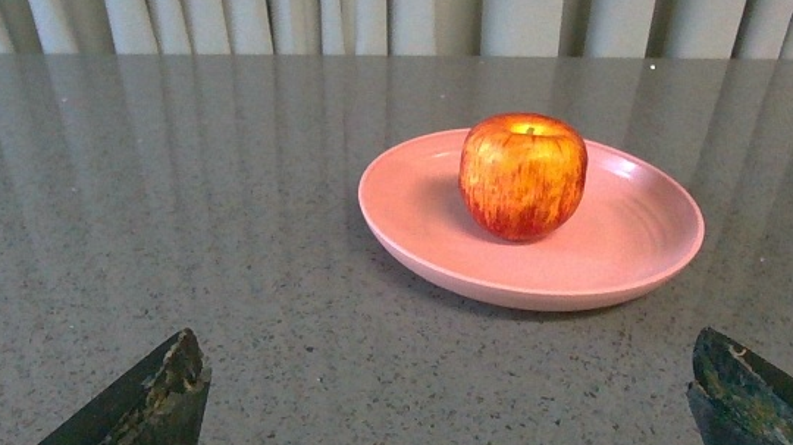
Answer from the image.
Query: If an object sitting exactly at the photo's centre swapped places with the plate near x=635, y=231, which way would that object move, right or left?
Result: Right
Query: Shifting the gripper to the camera's left: is that moving closer to the apple?
Result: No
Query: After mirroring the image top-to-bottom, on which side of the gripper, left or right, would the apple sit?
Result: Right
